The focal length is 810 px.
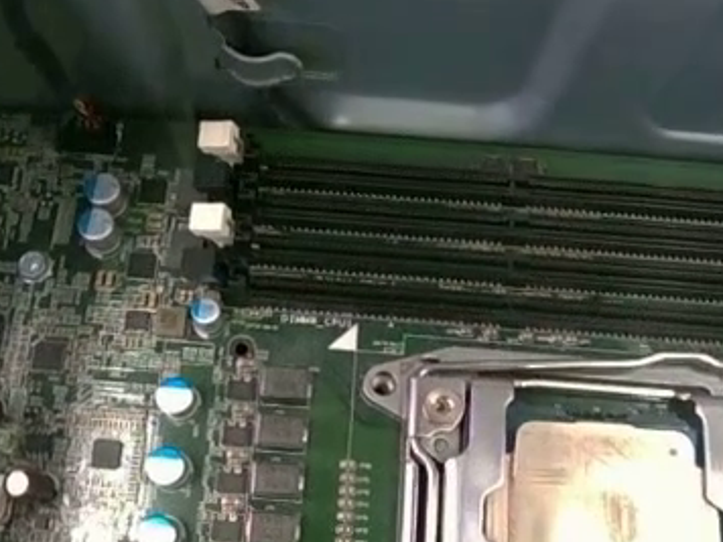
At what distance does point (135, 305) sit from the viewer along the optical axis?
181 millimetres

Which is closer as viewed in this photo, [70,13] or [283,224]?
[70,13]

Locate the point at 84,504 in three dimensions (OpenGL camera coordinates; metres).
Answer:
(-0.059, -0.049, -0.165)

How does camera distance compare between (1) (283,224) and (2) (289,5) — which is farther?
(1) (283,224)

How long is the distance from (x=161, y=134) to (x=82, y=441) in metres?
0.076

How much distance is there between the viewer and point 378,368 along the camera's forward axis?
17.8 cm

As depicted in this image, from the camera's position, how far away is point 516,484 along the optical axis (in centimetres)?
16.6

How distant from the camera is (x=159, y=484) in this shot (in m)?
0.160

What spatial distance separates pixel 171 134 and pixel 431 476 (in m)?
0.102

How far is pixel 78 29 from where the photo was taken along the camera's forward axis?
16.8cm

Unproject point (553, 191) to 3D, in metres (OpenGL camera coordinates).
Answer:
(0.045, 0.018, -0.194)

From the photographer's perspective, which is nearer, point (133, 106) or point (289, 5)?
point (289, 5)

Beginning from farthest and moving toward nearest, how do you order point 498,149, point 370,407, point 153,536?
point 498,149 → point 370,407 → point 153,536

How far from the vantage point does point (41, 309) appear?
0.589 ft

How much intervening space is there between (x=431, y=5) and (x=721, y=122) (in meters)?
0.077

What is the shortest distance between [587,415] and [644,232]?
47mm

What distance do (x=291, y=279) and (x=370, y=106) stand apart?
0.048 metres

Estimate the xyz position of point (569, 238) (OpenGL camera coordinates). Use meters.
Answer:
(0.048, 0.007, -0.191)

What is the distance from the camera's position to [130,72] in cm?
18.2

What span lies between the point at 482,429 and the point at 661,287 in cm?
5.6

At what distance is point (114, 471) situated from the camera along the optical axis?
168 millimetres

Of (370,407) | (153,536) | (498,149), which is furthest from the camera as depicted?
(498,149)

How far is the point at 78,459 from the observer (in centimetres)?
16.8
